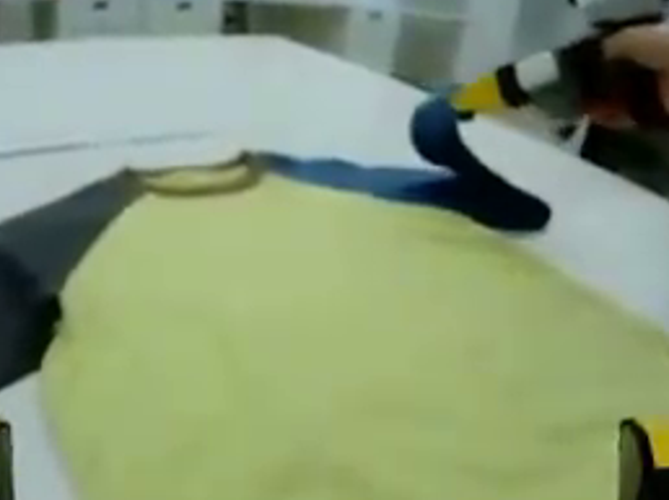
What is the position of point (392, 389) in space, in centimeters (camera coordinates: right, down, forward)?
(3.0, 7.2, 27.4)

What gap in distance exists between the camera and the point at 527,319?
0.348 metres

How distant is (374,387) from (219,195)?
0.744 feet

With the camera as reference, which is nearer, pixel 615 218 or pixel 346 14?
pixel 615 218

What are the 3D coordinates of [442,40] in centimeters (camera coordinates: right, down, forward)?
(87.7, -166.5, 412.3)

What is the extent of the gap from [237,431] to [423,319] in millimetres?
144

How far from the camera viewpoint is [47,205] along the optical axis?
37.4cm

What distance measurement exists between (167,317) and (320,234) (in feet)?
0.478

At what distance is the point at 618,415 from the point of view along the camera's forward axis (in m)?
0.270

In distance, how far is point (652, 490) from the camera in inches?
2.99

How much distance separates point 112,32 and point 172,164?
205.6cm

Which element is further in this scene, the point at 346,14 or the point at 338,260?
the point at 346,14

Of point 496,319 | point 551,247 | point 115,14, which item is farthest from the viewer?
point 115,14

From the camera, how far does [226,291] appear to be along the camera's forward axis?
323mm

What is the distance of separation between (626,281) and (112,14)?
2340 mm

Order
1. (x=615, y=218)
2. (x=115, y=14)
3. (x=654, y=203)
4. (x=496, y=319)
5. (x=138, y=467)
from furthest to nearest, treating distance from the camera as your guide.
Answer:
1. (x=115, y=14)
2. (x=654, y=203)
3. (x=615, y=218)
4. (x=496, y=319)
5. (x=138, y=467)

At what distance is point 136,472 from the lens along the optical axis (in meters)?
0.203

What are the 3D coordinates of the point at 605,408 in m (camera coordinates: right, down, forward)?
(0.153, 0.092, 0.276)

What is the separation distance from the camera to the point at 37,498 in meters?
0.179

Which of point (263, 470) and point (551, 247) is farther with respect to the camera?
point (551, 247)

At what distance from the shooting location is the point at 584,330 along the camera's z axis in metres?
0.342

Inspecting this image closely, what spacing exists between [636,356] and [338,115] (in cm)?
49.5

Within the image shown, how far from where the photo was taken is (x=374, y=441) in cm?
24.2
